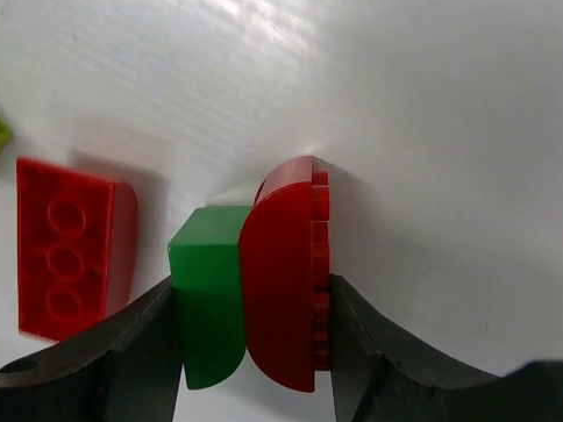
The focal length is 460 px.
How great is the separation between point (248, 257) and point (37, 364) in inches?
2.22

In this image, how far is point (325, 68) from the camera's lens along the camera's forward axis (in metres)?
0.13

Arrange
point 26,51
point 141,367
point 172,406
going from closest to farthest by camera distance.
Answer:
point 141,367
point 172,406
point 26,51

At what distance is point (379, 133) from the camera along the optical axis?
0.445 feet

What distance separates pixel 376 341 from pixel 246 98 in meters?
0.08

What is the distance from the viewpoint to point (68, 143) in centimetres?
15.2

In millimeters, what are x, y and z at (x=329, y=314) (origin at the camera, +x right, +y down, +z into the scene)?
(13, 29, 125)

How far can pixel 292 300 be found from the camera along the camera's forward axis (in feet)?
0.40

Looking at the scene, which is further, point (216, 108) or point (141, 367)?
point (216, 108)

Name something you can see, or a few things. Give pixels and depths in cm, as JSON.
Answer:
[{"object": "rounded red brick", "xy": [282, 287], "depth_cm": 12.1}, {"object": "green brick", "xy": [208, 300], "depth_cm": 12.3}]

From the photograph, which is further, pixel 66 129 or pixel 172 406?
pixel 66 129

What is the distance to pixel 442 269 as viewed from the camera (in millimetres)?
146

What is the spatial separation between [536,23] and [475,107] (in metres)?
0.03

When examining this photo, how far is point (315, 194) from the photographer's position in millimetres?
117

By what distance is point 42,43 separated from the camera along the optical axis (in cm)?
14.3

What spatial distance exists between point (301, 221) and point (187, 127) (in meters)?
0.05

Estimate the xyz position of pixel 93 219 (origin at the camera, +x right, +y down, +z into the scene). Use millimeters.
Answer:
(-56, 2, 136)

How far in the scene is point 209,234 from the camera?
125mm
